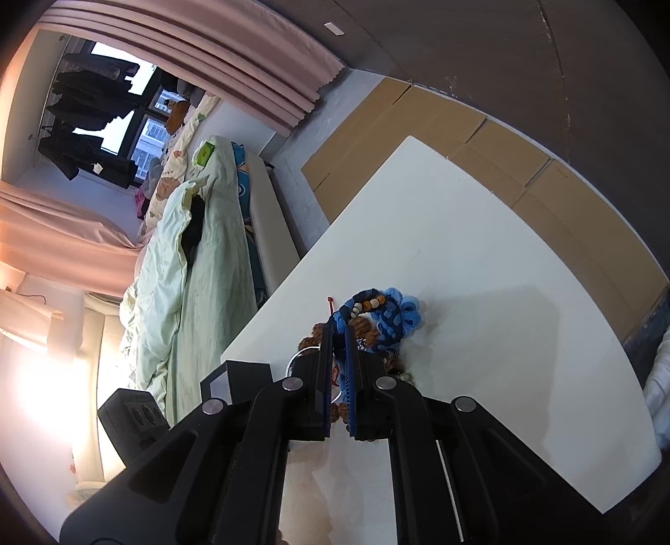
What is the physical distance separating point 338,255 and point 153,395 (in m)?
0.997

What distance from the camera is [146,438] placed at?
0.113 m

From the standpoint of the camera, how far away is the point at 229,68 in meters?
1.004

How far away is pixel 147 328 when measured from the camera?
70.5 centimetres

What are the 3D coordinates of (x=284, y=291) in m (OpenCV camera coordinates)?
(-0.065, 0.028, 0.322)

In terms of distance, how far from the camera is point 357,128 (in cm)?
107.4

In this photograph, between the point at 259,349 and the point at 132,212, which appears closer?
the point at 259,349

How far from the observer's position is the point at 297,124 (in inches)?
56.48

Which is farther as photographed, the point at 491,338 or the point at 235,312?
the point at 235,312

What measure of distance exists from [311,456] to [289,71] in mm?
1660

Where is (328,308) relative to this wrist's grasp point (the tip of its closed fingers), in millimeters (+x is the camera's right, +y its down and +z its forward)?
(-9, 3, 130)

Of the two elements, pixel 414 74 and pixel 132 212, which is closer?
pixel 414 74

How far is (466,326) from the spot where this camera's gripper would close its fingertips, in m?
0.094

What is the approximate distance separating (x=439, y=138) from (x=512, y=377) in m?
0.841

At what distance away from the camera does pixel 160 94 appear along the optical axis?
1605 millimetres

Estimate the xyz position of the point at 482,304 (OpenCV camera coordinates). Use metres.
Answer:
(0.100, 0.025, 0.154)

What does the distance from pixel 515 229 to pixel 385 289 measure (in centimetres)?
11.8

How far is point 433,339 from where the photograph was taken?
0.174 m

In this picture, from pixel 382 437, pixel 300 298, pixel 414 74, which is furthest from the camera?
pixel 414 74

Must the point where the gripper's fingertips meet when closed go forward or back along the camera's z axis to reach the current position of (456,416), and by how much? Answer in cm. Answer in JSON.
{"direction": "back", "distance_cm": 7.1}

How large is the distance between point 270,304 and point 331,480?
233 mm

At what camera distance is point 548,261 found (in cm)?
12.5

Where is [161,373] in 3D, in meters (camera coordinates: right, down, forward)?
(-0.663, 0.399, 0.757)

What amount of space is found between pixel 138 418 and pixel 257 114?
1.588 m

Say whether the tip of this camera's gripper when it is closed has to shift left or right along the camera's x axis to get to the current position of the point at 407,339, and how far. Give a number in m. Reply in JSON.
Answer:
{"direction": "right", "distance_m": 0.054}

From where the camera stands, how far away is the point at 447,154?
71.4cm

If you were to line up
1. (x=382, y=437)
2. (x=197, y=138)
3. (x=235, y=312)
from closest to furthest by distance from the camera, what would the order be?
(x=382, y=437) → (x=235, y=312) → (x=197, y=138)
